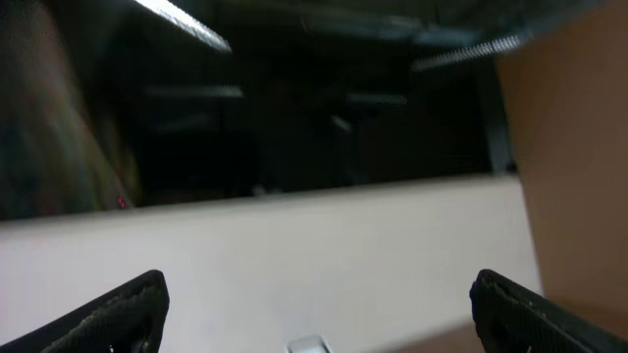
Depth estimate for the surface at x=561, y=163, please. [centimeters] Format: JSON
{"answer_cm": 87.4}
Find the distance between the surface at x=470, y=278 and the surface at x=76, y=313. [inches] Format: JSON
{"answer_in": 37.8}
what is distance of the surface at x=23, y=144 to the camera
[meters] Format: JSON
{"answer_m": 0.619}
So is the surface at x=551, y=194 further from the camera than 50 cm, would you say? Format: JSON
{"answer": true}
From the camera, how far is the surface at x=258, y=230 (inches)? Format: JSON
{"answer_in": 26.0}
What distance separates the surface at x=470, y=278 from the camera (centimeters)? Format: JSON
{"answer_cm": 86.4}
